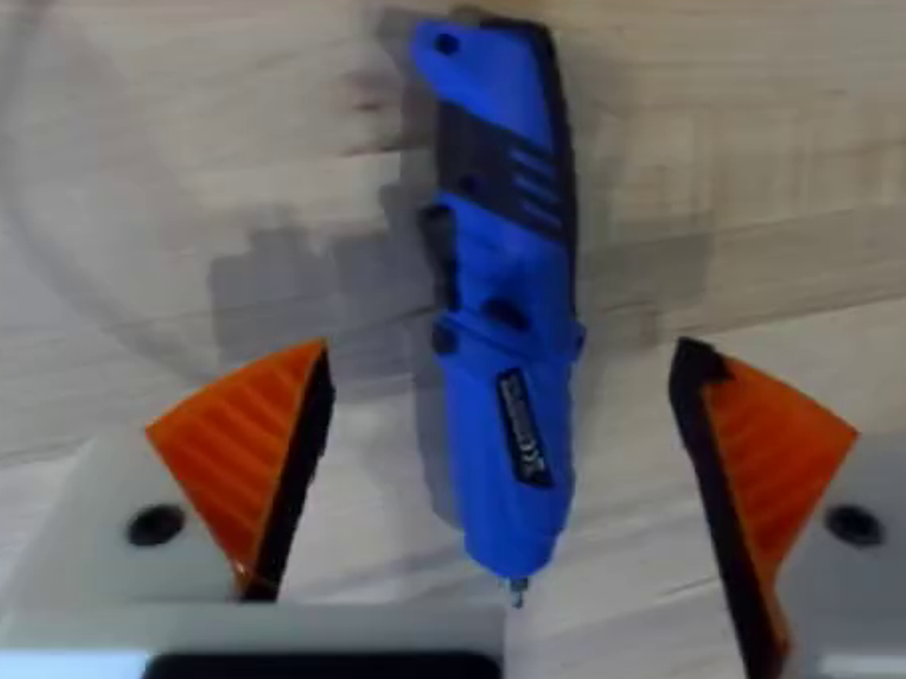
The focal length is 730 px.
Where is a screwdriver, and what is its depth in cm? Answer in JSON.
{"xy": [496, 285], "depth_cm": 23.5}
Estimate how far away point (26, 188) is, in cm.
22.0
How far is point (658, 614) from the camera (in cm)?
36.8
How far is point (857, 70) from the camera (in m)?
0.286
